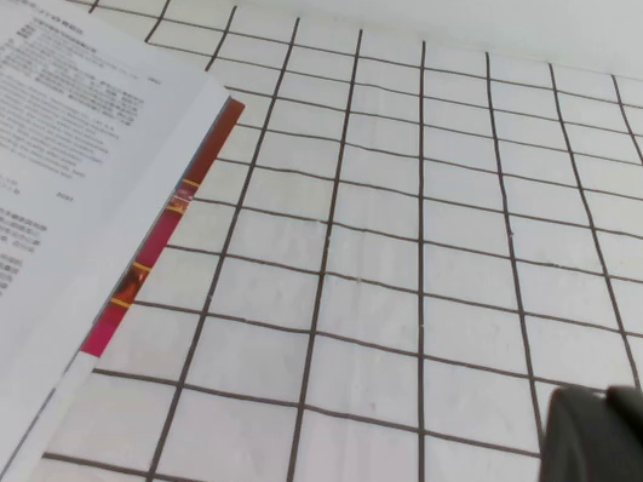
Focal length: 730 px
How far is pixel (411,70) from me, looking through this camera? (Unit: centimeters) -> 52.8cm
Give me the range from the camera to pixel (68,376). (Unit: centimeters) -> 28.6cm
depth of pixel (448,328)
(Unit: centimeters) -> 34.1cm
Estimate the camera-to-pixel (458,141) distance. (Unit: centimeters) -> 46.7cm
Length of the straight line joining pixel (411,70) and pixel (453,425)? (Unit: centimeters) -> 30.1cm
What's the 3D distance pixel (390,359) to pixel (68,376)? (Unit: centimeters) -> 13.3cm
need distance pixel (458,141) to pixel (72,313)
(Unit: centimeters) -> 26.9cm
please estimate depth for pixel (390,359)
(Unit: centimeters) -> 32.1cm
